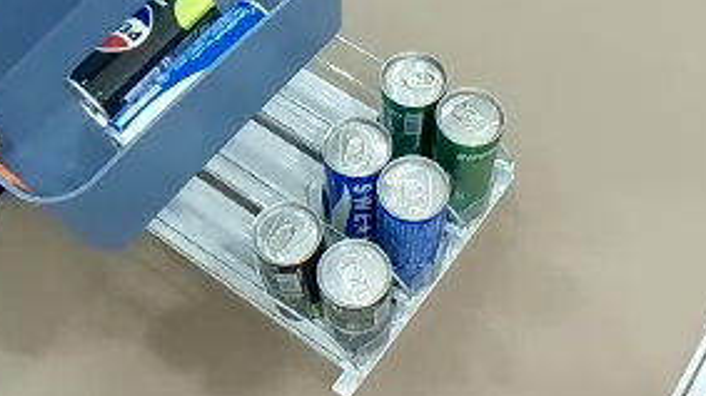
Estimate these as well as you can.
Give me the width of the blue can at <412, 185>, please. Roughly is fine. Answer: 48 millimetres.
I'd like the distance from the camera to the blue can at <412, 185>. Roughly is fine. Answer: 629 millimetres.
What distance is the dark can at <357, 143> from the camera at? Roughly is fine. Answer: 647 millimetres.
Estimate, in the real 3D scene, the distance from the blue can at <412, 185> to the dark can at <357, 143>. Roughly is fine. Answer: 52 millimetres.
